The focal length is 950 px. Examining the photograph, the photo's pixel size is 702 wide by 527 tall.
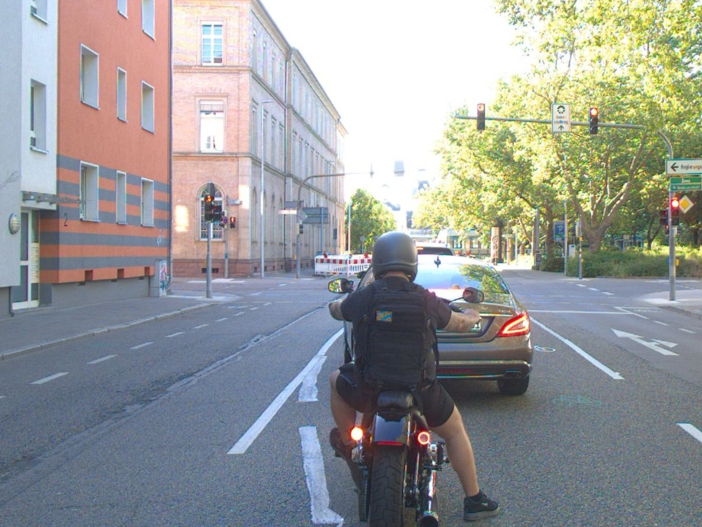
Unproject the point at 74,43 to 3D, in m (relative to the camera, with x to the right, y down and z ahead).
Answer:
(-6.56, -5.02, 23.35)

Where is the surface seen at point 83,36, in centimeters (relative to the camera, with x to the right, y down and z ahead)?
(-653, -531, 2396)

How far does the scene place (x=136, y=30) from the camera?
92.6 ft

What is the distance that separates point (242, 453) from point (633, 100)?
156ft

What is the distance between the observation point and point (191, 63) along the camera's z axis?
48.9 m

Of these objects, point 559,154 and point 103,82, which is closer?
point 103,82

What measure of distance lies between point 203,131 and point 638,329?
113 ft

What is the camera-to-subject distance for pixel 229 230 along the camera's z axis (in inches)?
1923

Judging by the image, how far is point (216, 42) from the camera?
4932 cm

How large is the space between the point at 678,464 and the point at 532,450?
1.09 m

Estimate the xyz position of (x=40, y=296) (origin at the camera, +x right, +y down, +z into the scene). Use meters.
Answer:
(-7.08, 0.71, 22.65)

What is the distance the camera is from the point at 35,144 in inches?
864

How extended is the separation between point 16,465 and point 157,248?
23.5 meters

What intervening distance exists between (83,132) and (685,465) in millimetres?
19940

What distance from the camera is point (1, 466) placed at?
7.37 meters

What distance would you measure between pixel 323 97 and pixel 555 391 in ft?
228

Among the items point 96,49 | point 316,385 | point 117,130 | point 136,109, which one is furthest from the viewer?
point 136,109

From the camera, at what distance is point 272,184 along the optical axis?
55718mm

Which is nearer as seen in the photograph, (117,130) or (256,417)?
(256,417)

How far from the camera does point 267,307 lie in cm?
2634

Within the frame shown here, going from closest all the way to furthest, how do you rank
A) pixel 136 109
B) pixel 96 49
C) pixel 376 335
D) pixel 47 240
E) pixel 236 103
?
pixel 376 335 → pixel 47 240 → pixel 96 49 → pixel 136 109 → pixel 236 103

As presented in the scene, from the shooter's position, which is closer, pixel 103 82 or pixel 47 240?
pixel 47 240

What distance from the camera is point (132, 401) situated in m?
10.2
